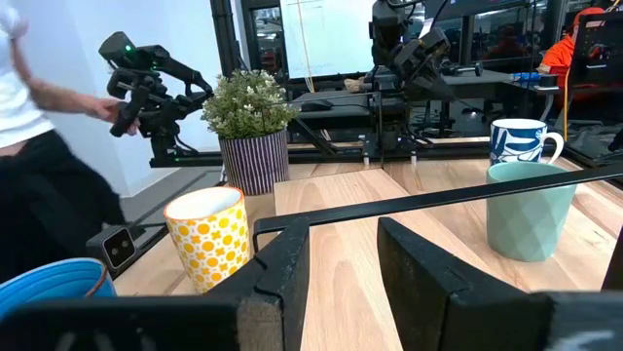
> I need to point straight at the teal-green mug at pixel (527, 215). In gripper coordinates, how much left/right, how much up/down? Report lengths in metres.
Right by 0.219 metres and down by 0.106 metres
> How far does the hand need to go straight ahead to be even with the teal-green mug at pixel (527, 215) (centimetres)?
21.3 centimetres
